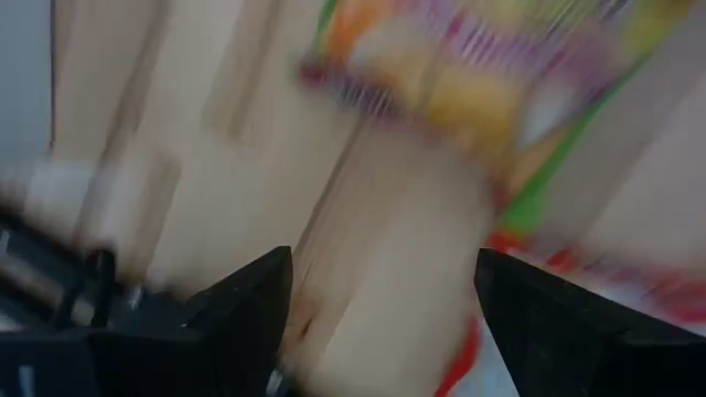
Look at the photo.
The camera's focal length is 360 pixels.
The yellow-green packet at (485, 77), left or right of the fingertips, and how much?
To be in line with the yellow-green packet at (485, 77), the fingertips should slide 5.7 cm right.
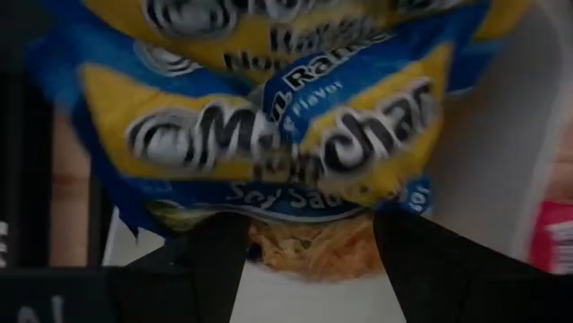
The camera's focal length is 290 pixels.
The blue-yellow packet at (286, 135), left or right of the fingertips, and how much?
To be in line with the blue-yellow packet at (286, 135), the fingertips should slide 1.0 cm left.
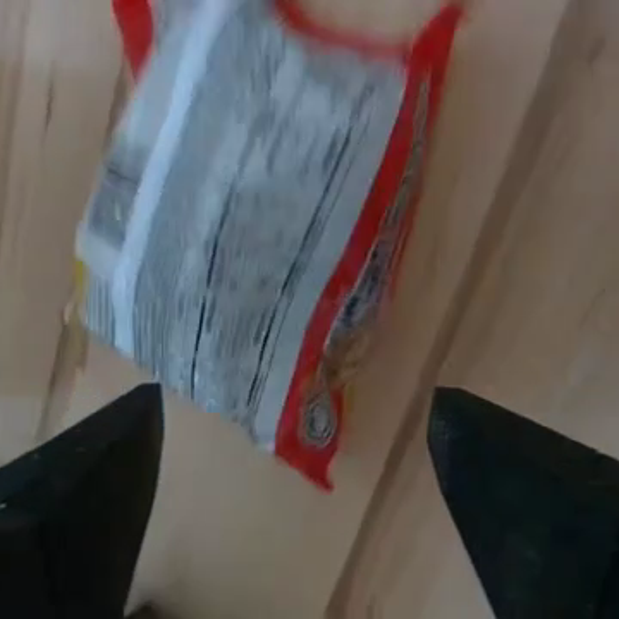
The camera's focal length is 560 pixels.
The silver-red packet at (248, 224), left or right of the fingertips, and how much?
To be in line with the silver-red packet at (248, 224), the fingertips should slide 1.1 cm left.
